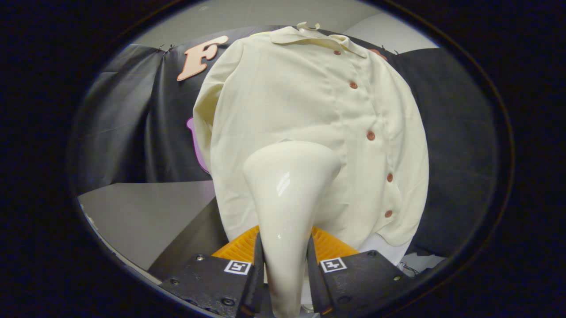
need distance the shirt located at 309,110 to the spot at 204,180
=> Just about 54.0 cm.
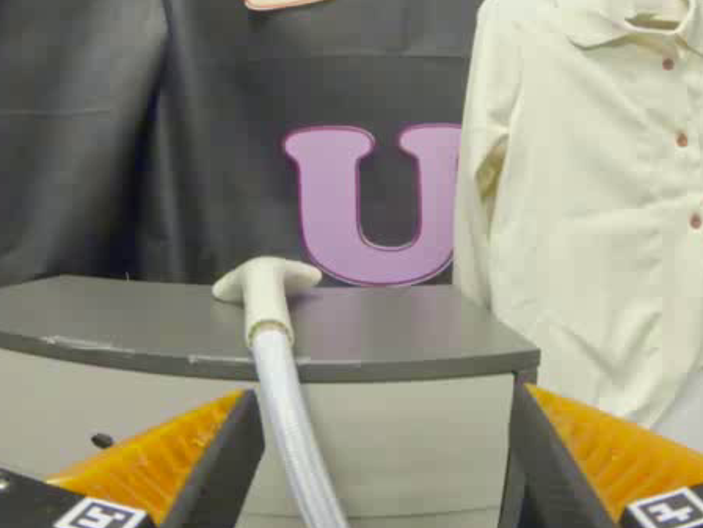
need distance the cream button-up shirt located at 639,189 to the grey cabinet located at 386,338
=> Just about 30.8 cm.
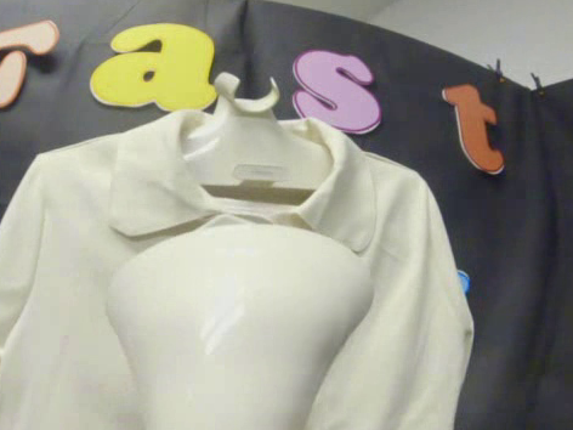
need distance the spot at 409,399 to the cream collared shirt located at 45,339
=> Just about 29.6 cm.
